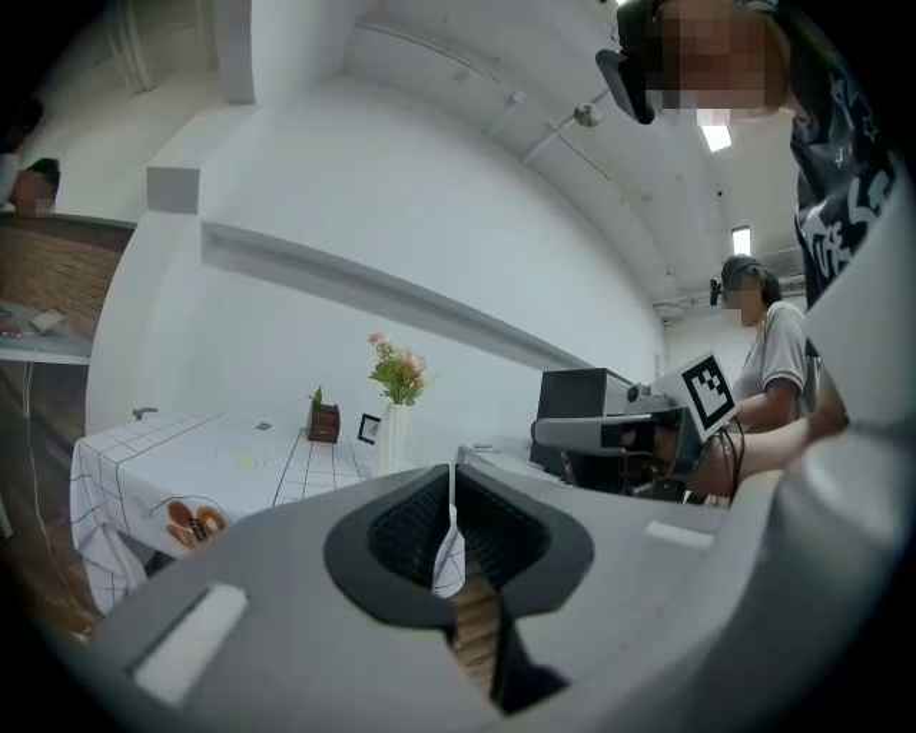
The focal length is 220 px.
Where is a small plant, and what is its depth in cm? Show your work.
Position in the image: (398, 370)
Opposite edges: (383, 387), (405, 349)
Apparent size = √((405 − 383)² + (387 − 349)²) = 44 px
Physical size ≈ 10.8 cm
Distance from the camera = focal length × physical size ÷ apparent size = 220 × 10.8 ÷ 44 = 54.0 cm
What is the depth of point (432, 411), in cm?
109.8
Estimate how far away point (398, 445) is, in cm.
50.4
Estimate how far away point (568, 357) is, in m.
1.503
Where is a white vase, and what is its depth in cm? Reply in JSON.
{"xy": [392, 431], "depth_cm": 50.3}
